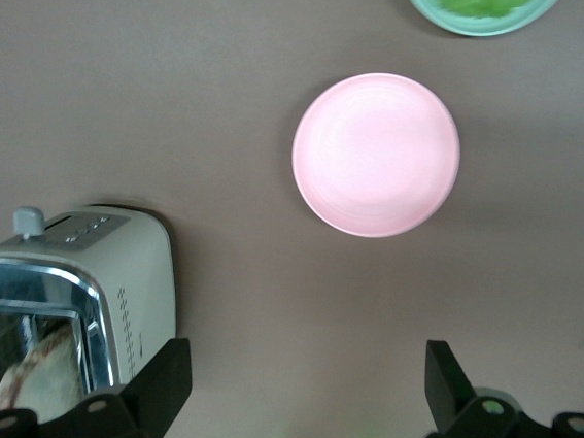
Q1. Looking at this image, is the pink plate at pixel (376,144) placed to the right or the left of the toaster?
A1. right

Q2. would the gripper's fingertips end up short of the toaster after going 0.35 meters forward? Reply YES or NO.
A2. NO

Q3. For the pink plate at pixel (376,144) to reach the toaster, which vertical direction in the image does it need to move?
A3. down

